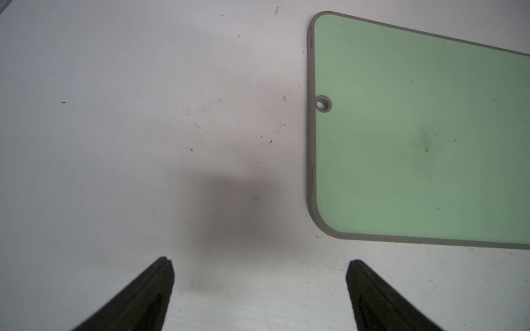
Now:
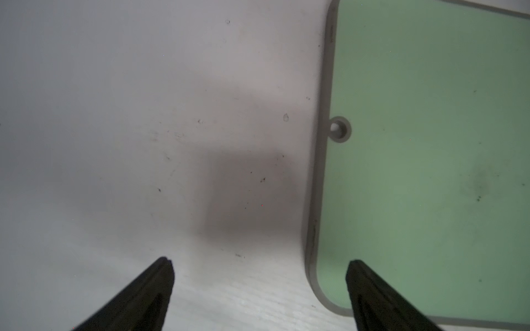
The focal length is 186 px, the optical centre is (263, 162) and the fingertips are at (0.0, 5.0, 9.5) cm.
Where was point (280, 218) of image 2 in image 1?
[285, 169]
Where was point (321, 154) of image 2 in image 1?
[312, 122]
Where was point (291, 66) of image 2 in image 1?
[285, 65]
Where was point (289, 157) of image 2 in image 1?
[289, 125]
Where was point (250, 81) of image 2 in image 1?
[256, 75]
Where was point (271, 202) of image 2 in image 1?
[278, 157]
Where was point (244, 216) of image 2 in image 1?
[258, 168]
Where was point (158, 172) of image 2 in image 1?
[190, 137]
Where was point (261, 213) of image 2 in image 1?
[271, 166]
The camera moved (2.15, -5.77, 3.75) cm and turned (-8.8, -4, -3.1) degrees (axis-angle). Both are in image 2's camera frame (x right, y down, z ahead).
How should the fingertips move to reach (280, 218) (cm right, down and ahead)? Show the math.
In image 1: (285, 169)
Lens distortion: small
Corrected for the turn = (285, 169) rotated by (8.8, 4, 3.1) degrees = (299, 142)
Disparity in y = 142 − 218 = -76 px
Pixels from centre = 142 − 162 = -20 px
Depth = (focal length × move down − pixels from centre × move ahead) ÷ disparity = (186 × (-5.77) − (-20) × 3.75) ÷ (-76) = (-1073.22 − (-75)) ÷ (-76) = -998.22 ÷ (-76) = 13.1 cm
Right of the camera ≈ 1.2 cm
Down from the camera ≈ 3.7 cm
Offset = (right, down, depth) − fingertips = (1.2, 3.7, 13.1) − (0.0, 5.0, 9.5) = (1.2, -1.3, 3.6) cm
Between the fingers? no
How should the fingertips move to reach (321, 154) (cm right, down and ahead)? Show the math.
In image 1: (312, 122)
Lens distortion: small
Corrected for the turn = (312, 122) rotated by (8.8, 4, 3.1) degrees = (332, 93)
Disparity in y = 93 − 154 = -61 px
Pixels from centre = 93 − 162 = -69 px
Depth = (focal length × move down − pixels from centre × move ahead) ÷ disparity = (186 × (-5.77) − (-69) × 3.75) ÷ (-61) = (-1073.22 − (-258.75)) ÷ (-61) = -814.47 ÷ (-61) = 13.4 cm
Right of the camera = (x − centre x) × depth ÷ focal length = (321 − 263) × 13.4 ÷ 186 = 4.2 cm
Down from the camera = (y − centre y) × depth ÷ focal length = (154 − 162) × 13.4 ÷ 186 = -0.6 cm
Offset = (right, down, depth) − fingertips = (4.2, -0.6, 13.4) − (0.0, 5.0, 9.5) = (4.2, -5.6, 3.9) cm
Between the fingers? no
